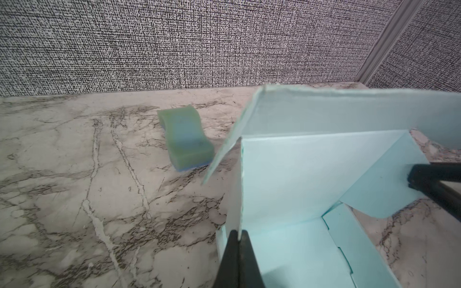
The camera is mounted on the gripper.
From the image, the width of the green sponge block @ [191, 149] is estimated at 2.2 inches.
The camera sees the green sponge block @ [191, 149] at a depth of 9.0 inches.
The camera's distance to the paper box @ [330, 153] comes out to 4.9 inches.
